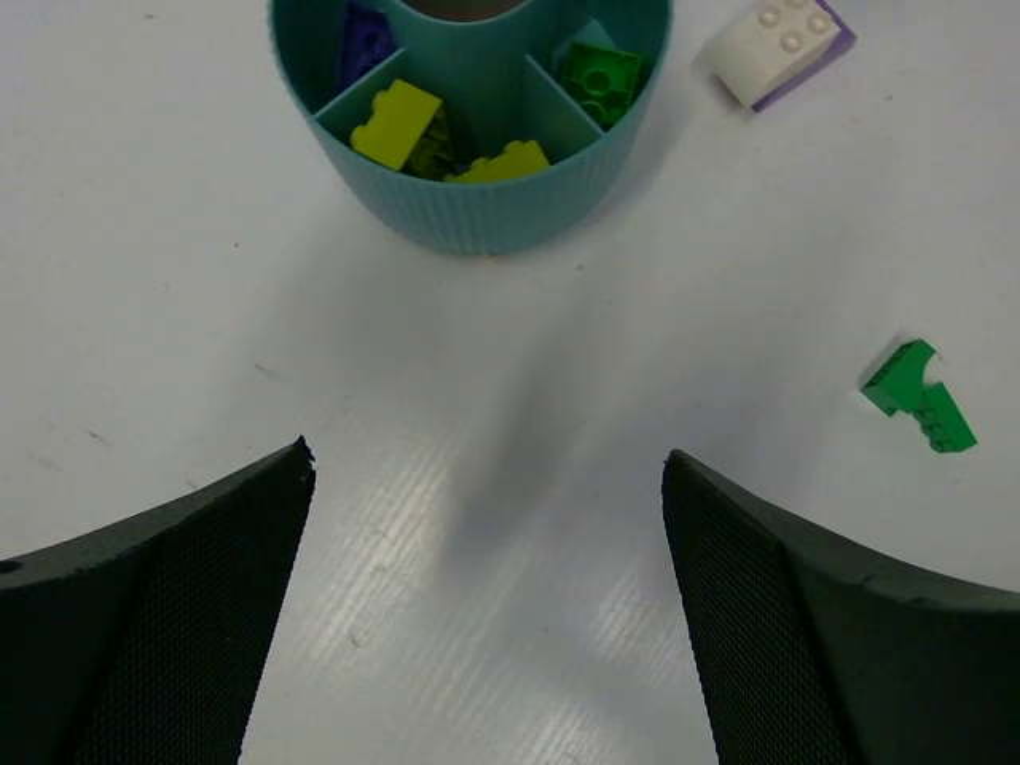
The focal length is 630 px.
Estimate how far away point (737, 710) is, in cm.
10.0
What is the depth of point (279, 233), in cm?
31.3
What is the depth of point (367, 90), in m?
0.224
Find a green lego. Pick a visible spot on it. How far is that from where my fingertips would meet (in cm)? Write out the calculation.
Where the fingertips would meet: at (482, 460), depth ~ 14.9 cm
Green lego: at (894, 389), depth ~ 28.1 cm
Ahead = object depth - fingertip depth = 28.1 - 14.9 = 13.2 cm
Right of the fingertips ~ 18.2 cm
Down from the fingertips ~ -1.6 cm
Distance = sqrt(ahead**2 + right**2 + down**2) = sqrt(13.2**2 + 18.2**2 + (-1.6)**2) = 22.5 cm
